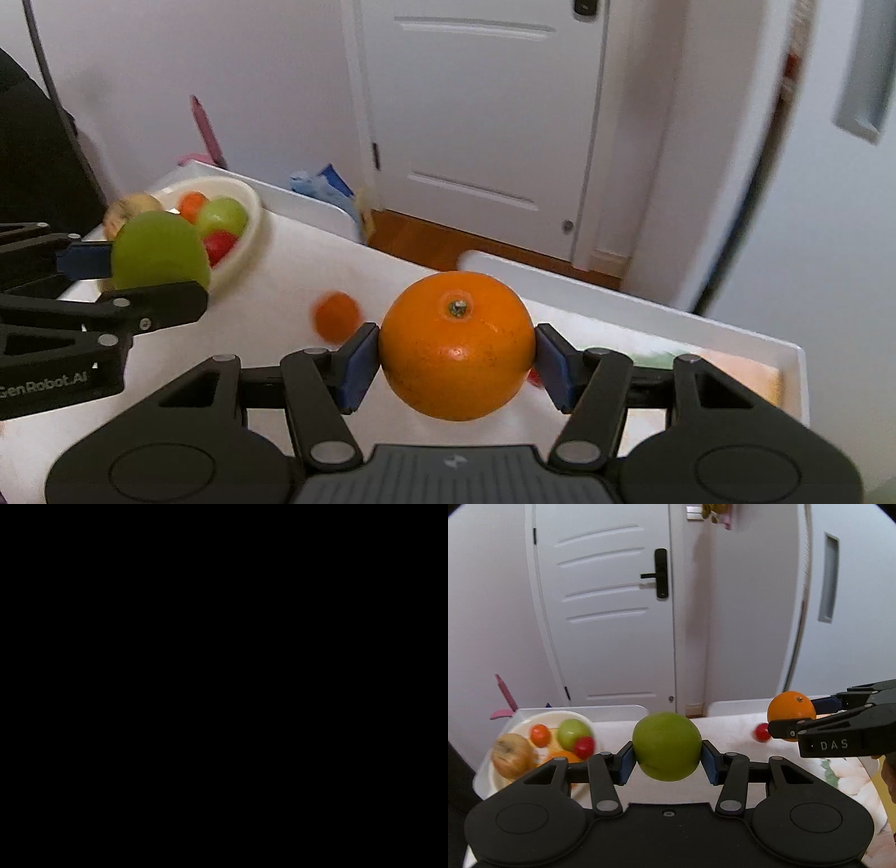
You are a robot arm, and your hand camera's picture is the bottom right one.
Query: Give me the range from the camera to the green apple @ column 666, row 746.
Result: 0.124 m
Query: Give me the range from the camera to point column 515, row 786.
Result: 0.060 m
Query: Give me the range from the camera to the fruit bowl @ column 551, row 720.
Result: 0.338 m
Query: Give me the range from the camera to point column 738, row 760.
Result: 0.096 m
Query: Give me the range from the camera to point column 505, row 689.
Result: 0.421 m
